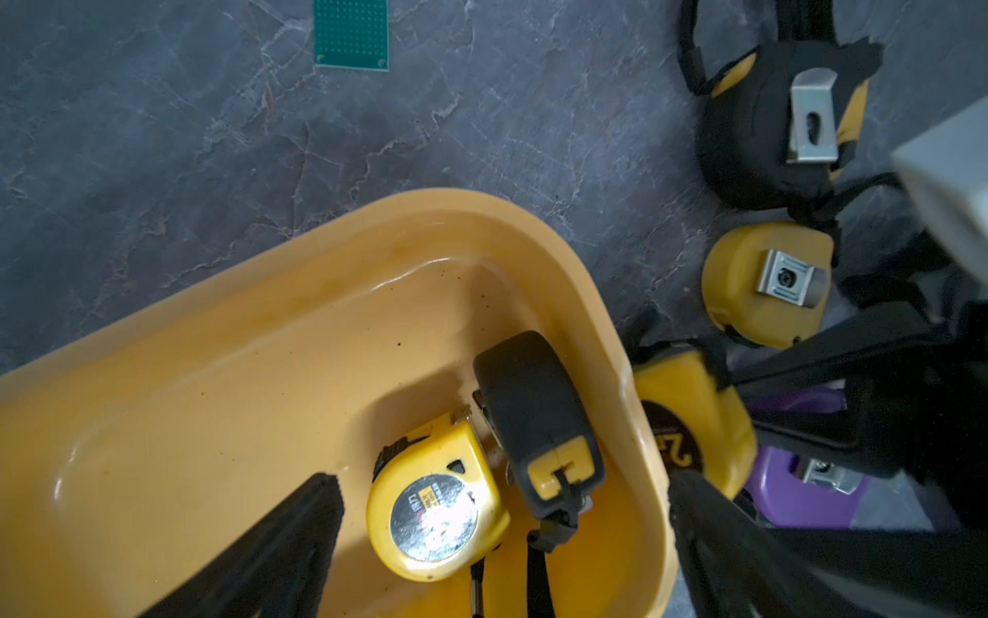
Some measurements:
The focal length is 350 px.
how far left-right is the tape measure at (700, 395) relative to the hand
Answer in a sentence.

With respect to the gripper tips, the lateral displacement of the tape measure at (700, 395) is 7.9 cm right.

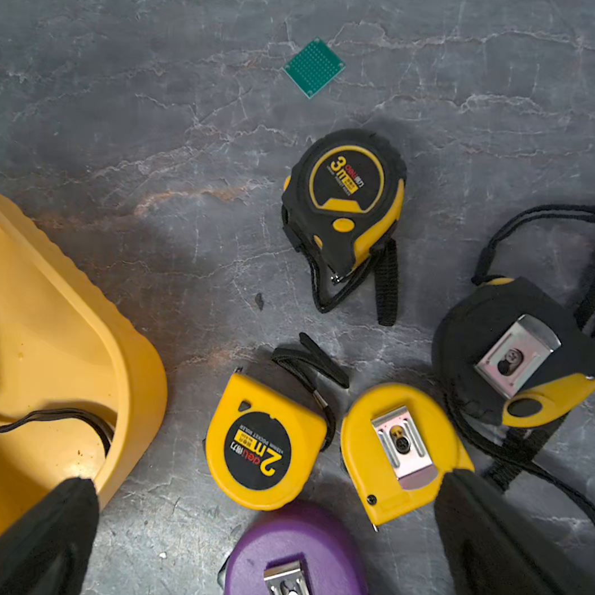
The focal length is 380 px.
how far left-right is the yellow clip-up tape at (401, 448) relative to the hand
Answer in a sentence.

With respect to the gripper tips, the lateral displacement of the yellow clip-up tape at (401, 448) is 6.5 cm right.

